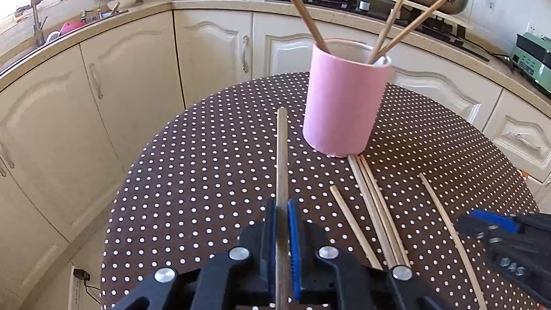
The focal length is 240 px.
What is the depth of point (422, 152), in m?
0.275
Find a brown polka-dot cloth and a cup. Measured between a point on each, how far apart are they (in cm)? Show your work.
Brown polka-dot cloth: at (200, 183), depth ~ 21.9 cm
Cup: at (347, 88), depth ~ 20.8 cm
Offset in the image plane ~ 16.3 cm
Depth offset = 21.9 - 20.8 = 1.1 cm
Straight-line distance = sqrt(offset in the image plane**2 + depth offset**2) = sqrt(16.3**2 + 1.1**2) = 16.3 cm
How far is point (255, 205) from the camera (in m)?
0.206
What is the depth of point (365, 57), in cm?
24.7
